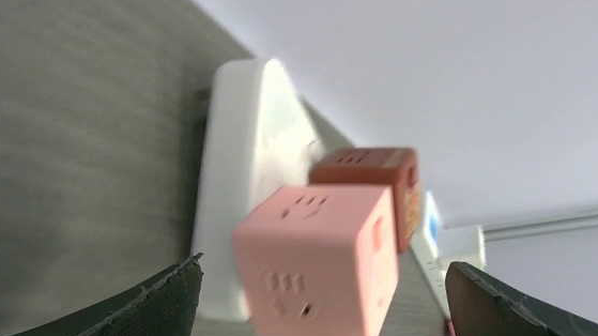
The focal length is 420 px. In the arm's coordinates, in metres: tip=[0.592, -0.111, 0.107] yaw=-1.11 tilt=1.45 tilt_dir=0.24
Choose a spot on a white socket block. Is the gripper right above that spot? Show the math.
White socket block: at (262, 143)
Going straight down, the gripper lands at: (153, 297)
Error right in the picture ≈ 0.011 m
Error up in the picture ≈ 0.073 m
Picture right, in the arm's axes = (cos(yaw), sin(yaw)) = (cos(-1.11), sin(-1.11)) = (0.445, -0.896)
Picture up, in the arm's axes = (-sin(yaw), cos(yaw)) = (0.896, 0.445)
Move = error right × picture right + error up × picture up = 0.011 × (0.445, -0.896) + 0.073 × (0.896, 0.445) = (0.070, 0.023) m
Target = tip + move = (0.592, -0.111) + (0.070, 0.023) = (0.662, -0.088) m
Length of the move = √(0.070² + 0.023²) = 0.074 m
Lined up (within 0.02 m)? 0.074 ≥ 0.02, so no
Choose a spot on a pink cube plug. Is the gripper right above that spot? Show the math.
Pink cube plug: at (317, 247)
Going straight down, the gripper lands at: (153, 297)
Error right in the picture ≈ 0.011 m
Error up in the picture ≈ 0.013 m
Picture right, in the arm's axes = (cos(yaw), sin(yaw)) = (cos(-1.11), sin(-1.11)) = (0.445, -0.896)
Picture up, in the arm's axes = (-sin(yaw), cos(yaw)) = (0.896, 0.445)
Move = error right × picture right + error up × picture up = 0.011 × (0.445, -0.896) + 0.013 × (0.896, 0.445) = (0.017, -0.004) m
Target = tip + move = (0.592, -0.111) + (0.017, -0.004) = (0.609, -0.115) m
Length of the move = √(0.017² + (-0.004)²) = 0.017 m
Lined up (within 0.02 m)? 0.017 < 0.02, so yes
